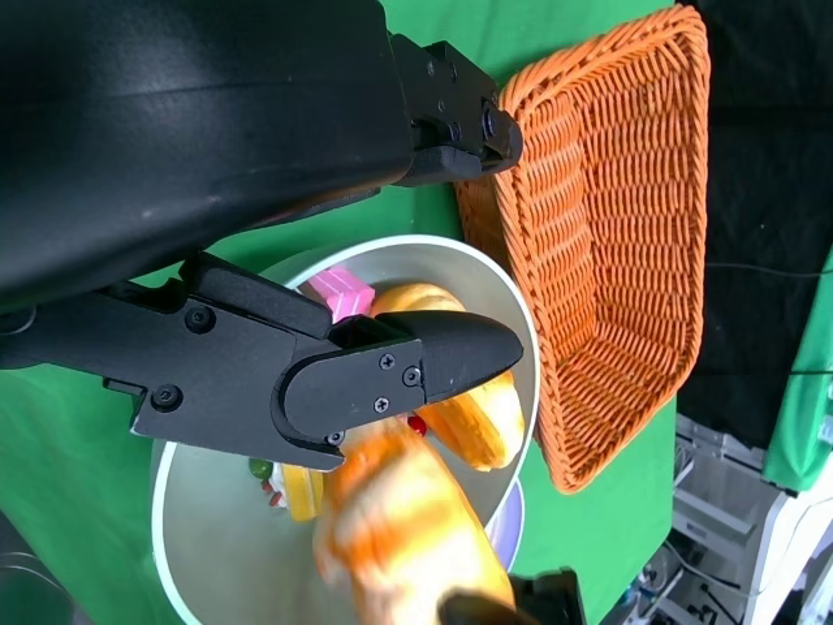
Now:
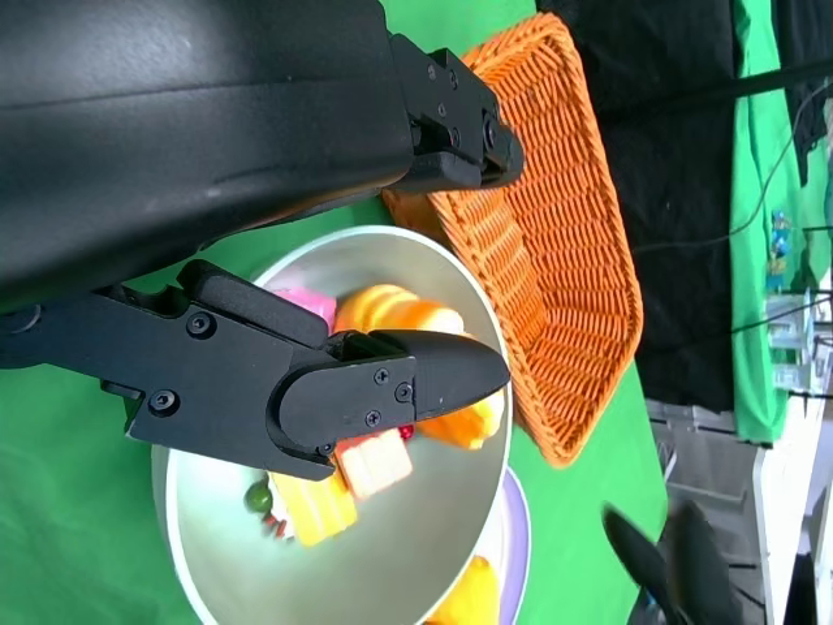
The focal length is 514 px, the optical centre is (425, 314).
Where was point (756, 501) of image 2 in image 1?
[762, 544]
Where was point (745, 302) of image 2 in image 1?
[815, 347]
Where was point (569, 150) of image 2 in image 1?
[668, 164]
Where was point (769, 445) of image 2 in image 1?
[794, 494]
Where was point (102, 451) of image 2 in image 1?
[117, 392]
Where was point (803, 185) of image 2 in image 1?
out of view
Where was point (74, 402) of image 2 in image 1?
hidden
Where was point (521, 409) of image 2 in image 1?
[541, 431]
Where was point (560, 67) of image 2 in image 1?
[684, 69]
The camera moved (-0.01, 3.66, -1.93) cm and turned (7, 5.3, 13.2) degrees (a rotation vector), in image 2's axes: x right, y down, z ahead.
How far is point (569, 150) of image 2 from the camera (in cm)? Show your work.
Match in image 1: (668, 164)
Lens distortion: small
With the camera's turn undone = (668, 164) rotated by (-7, -5.3, -13.2) degrees = (575, 191)
Shift in y = 191 - 150 = 41 px
Pixels from centre = 191 - 314 = -123 px
Depth = (focal length × move down - pixels from centre × move ahead) / shift = (514 × 3.66 - (-123) × (-1.93)) / 41 = (1881.24 - 237.39) / 41 = 1643.85 / 41 = 40.1 cm
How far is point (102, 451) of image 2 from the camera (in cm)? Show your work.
Match in image 1: (117, 392)
Lens distortion: small
With the camera's turn undone = (117, 392) rotated by (-7, -5.3, -13.2) degrees = (73, 546)
Shift in y = 546 - 451 = 95 px
Pixels from centre = 546 - 314 = 232 px
Depth = (focal length × move down - pixels from centre × move ahead) / shift = (514 × 3.66 - 232 × (-1.93)) / 95 = (1881.24 - (-447.76)) / 95 = 2329 / 95 = 24.5 cm
